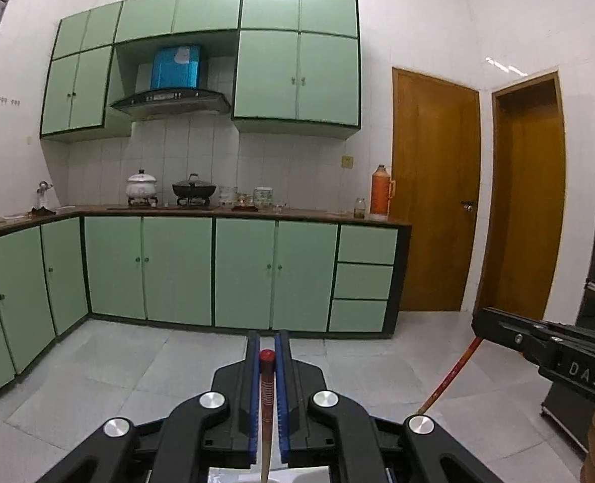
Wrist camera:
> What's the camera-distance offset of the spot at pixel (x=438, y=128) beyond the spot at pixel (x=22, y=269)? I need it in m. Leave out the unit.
1.17
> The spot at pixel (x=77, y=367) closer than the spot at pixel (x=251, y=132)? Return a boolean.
true
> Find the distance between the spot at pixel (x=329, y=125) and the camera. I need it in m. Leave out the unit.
1.80
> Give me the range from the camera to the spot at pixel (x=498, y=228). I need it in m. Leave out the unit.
2.28
